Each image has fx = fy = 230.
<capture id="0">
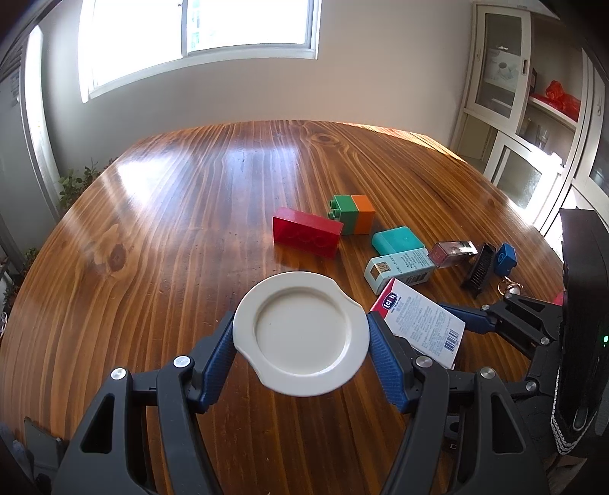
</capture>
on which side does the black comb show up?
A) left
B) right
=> B)
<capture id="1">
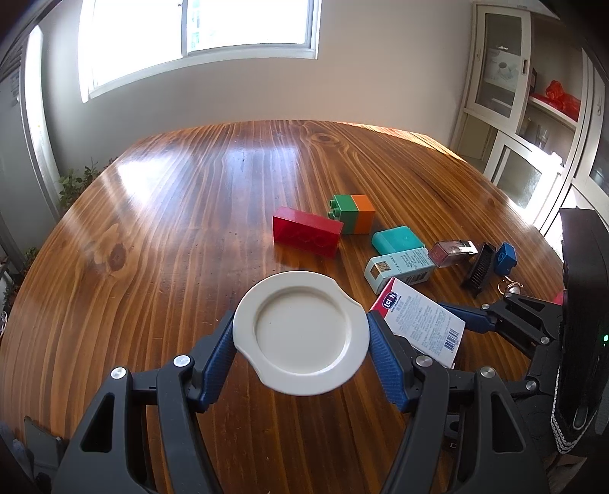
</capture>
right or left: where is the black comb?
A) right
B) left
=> A)
